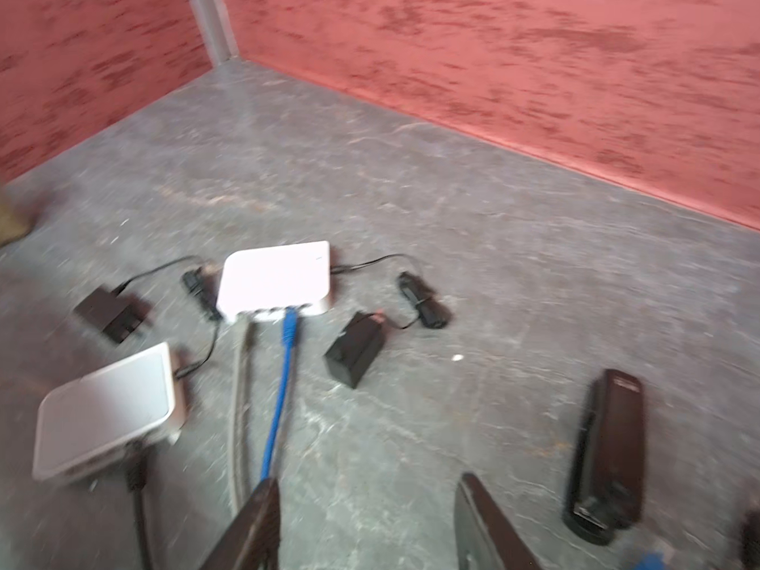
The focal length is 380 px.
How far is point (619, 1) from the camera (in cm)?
35.4
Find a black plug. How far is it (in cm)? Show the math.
Position in the image: (105, 308)
Edges: (87, 296), (133, 330)
Apparent span = √((133 − 87)² + (330 − 296)²) = 57 px
Real span ≈ 5.4 cm
Depth = focal length × real span ÷ apparent span = 380 × 5.4 ÷ 57 = 36.0 cm
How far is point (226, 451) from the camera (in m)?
0.299
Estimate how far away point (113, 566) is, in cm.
25.9
